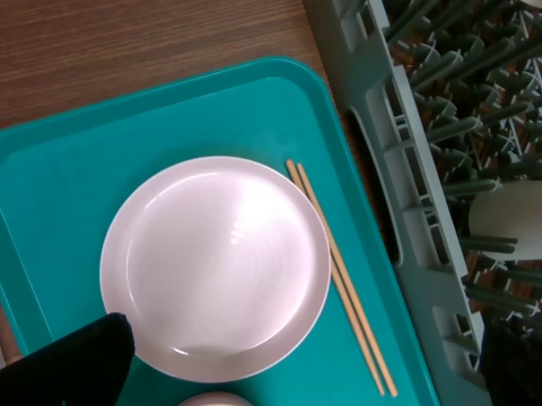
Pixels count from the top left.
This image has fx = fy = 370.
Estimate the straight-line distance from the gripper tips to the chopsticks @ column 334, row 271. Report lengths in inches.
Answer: Estimated at 9.8in.
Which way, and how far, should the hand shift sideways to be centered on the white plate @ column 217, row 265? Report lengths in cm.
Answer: 7.9cm left.
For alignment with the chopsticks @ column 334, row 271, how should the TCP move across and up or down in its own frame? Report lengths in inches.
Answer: Go 1.0in right and 5.3in down.
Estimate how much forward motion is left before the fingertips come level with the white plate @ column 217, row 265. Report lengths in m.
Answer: 0.192m in the pointing direction.
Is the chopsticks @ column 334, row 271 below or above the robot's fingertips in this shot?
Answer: In the shot, the chopsticks @ column 334, row 271 is above the robot's fingertips.
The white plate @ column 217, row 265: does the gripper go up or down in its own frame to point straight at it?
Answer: Go down.
